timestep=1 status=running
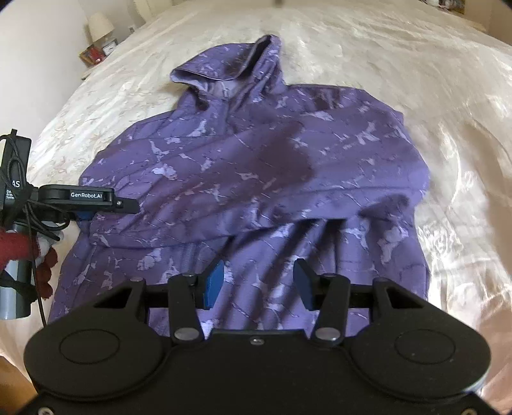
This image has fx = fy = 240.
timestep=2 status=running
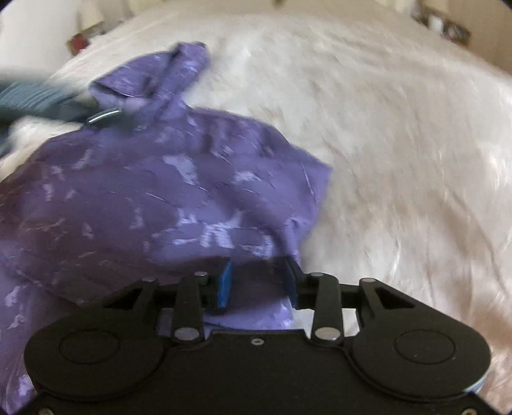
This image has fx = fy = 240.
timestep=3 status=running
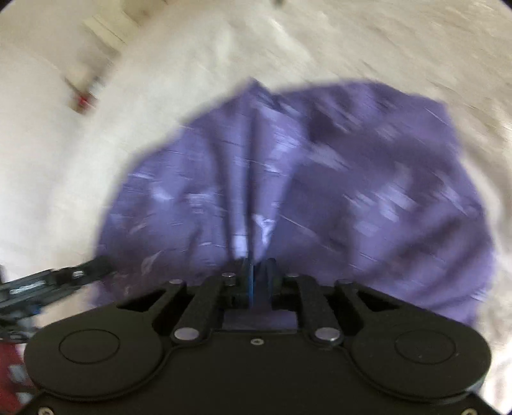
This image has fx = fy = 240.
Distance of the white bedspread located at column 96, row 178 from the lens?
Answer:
Close to 431 mm.
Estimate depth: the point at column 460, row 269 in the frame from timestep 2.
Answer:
Roughly 119 mm.
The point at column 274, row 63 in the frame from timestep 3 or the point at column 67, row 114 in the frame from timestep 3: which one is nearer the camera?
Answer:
Pretty sure it's the point at column 274, row 63 in the frame from timestep 3.
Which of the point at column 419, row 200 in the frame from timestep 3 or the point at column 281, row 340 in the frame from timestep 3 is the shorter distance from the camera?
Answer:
The point at column 281, row 340 in the frame from timestep 3 is closer.
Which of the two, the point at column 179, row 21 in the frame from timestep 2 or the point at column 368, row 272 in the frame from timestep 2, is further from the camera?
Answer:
It's the point at column 179, row 21 in the frame from timestep 2.
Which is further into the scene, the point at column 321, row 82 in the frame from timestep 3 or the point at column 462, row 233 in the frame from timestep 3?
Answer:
It would be the point at column 321, row 82 in the frame from timestep 3.
